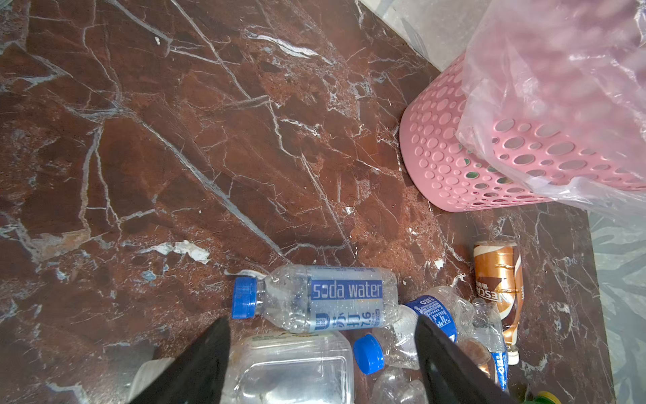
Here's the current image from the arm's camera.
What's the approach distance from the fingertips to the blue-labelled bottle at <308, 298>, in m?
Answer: 0.081 metres.
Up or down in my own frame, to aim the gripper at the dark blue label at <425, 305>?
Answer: Down.
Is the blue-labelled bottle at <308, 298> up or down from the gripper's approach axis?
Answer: Down.
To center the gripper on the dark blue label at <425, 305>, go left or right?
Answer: Right.
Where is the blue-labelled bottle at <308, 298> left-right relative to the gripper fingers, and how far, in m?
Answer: 0.010 metres to the left.
